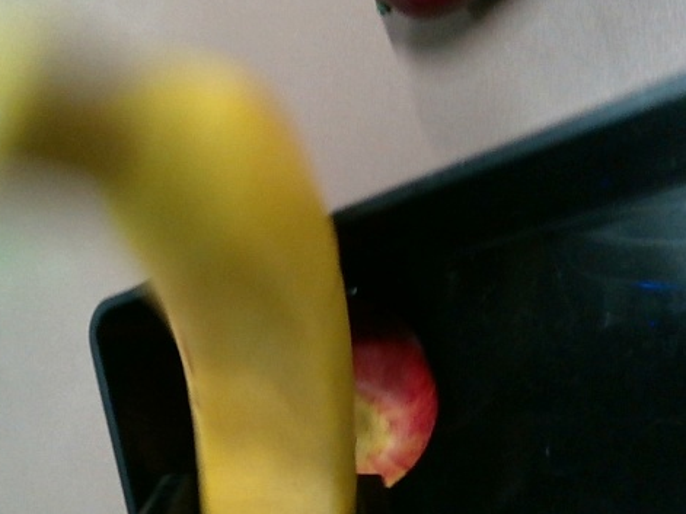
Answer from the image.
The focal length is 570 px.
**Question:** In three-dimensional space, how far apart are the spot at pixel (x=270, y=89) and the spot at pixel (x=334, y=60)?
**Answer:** 35 millimetres

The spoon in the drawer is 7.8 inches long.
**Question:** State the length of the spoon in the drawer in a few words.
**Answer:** 7.8 inches

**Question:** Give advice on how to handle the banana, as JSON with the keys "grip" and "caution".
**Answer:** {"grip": "hold gently around the middle", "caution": "avoid squeezing hard, as it bruises easily"}

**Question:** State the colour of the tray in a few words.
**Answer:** Black

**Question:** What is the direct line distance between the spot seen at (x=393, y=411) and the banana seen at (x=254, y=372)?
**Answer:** 76 millimetres

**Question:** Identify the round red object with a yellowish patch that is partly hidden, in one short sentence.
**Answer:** It is an apple.

